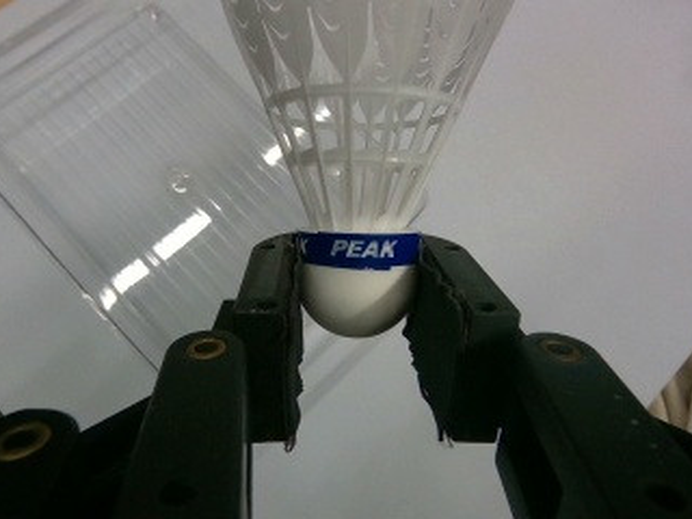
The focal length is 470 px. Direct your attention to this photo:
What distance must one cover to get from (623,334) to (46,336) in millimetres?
367

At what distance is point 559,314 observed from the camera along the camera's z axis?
0.319 metres

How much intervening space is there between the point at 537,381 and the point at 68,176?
0.315m

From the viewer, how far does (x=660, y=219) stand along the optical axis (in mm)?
348

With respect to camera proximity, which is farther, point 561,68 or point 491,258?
point 561,68

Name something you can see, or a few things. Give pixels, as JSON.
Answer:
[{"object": "shuttlecock", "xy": [362, 163]}]

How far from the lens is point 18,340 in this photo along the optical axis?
0.266m

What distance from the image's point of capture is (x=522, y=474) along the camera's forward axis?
2.73 inches

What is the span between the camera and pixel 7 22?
1.020ft

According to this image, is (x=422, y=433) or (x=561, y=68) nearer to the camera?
(x=422, y=433)

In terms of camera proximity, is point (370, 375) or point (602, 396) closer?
point (602, 396)

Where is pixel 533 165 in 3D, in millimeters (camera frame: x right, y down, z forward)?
(132, -67, 344)

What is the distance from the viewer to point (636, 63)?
0.380 meters

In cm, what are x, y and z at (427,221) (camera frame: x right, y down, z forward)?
(5.4, -2.6, 32.1)

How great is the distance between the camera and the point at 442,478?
283 mm

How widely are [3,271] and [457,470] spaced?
303 millimetres

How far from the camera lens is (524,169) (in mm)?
342

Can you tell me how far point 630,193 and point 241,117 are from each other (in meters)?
0.282
